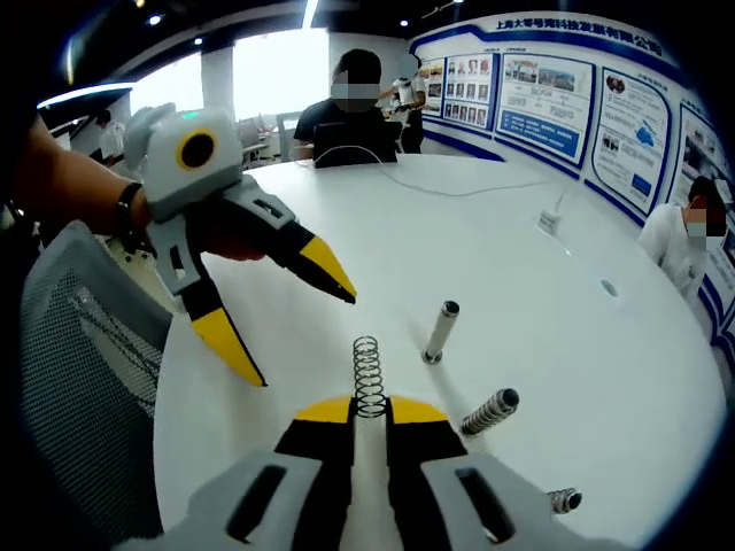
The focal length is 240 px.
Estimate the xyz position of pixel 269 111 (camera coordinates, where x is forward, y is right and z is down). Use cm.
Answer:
(314.2, -177.5, -297.8)

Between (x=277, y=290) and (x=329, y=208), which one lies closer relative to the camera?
(x=277, y=290)

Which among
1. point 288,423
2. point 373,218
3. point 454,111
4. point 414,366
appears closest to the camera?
point 288,423

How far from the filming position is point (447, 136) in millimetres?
3035

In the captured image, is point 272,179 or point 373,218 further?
point 272,179

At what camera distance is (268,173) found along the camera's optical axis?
1.814ft

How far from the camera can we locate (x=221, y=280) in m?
0.24

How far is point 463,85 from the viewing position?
2256 mm

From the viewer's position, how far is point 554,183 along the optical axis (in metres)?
0.73

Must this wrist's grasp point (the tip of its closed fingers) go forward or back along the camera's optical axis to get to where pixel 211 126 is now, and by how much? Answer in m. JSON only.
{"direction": "back", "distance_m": 0.027}

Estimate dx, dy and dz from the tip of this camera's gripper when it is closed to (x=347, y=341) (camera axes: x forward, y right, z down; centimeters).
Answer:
(6.7, -2.4, -1.5)

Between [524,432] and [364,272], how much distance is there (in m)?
0.21

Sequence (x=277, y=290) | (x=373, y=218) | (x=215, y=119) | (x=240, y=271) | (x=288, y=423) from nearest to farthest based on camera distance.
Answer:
(x=215, y=119) → (x=288, y=423) → (x=277, y=290) → (x=240, y=271) → (x=373, y=218)

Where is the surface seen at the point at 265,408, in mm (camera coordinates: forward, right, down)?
(145, -75, 89)

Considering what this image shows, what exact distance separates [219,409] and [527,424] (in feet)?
0.76

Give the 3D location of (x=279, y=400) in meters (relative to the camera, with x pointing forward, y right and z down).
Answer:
(0.150, -0.066, 0.083)

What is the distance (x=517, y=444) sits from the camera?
0.12m

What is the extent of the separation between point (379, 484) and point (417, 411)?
0.258 ft

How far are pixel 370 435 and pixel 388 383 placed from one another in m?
0.04

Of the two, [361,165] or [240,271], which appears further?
[361,165]

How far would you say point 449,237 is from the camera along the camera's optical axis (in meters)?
0.32

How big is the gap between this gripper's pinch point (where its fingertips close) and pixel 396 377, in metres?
0.05

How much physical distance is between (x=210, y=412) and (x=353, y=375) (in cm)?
11.7

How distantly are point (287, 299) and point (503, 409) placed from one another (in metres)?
0.20

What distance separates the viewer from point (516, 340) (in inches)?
7.58

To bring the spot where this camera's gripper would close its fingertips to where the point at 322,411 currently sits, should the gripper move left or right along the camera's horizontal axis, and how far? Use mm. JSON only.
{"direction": "left", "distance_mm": 23}

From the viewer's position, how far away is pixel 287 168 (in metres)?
0.58
